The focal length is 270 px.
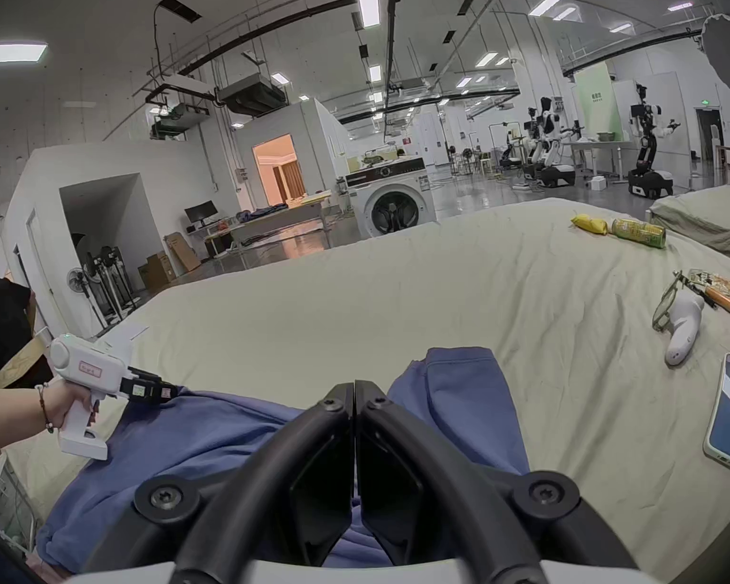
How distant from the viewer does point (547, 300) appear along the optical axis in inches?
15.33

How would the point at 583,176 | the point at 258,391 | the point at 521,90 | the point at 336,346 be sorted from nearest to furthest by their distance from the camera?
the point at 258,391
the point at 336,346
the point at 583,176
the point at 521,90

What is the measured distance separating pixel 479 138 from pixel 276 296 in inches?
319.82

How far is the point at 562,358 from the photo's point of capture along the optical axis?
0.283m

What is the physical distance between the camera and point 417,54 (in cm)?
606.0

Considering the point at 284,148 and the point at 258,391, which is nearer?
the point at 258,391

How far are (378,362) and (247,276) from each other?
81.2 centimetres

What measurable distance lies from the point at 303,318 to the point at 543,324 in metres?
0.454

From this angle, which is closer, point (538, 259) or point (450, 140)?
point (538, 259)

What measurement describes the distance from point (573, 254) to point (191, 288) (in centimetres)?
137.3

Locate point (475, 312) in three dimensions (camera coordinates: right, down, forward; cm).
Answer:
(18.4, 3.7, 43.0)

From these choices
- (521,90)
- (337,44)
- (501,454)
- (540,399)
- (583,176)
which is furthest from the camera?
(337,44)

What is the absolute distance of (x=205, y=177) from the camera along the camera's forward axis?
18.474 ft

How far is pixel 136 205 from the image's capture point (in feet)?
13.200

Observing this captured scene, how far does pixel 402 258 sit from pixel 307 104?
22.450 feet

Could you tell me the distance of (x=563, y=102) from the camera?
14.002 feet

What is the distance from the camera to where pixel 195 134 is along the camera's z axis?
202.78 inches

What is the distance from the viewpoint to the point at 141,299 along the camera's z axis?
382.2 centimetres

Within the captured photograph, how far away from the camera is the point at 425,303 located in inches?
19.58

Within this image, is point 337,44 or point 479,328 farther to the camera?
point 337,44

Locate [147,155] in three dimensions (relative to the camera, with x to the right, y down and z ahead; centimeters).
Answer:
(-456.3, -274.0, 393.1)

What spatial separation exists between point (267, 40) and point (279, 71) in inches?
52.04

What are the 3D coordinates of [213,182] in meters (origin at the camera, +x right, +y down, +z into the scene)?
(-3.829, -2.698, 5.696)
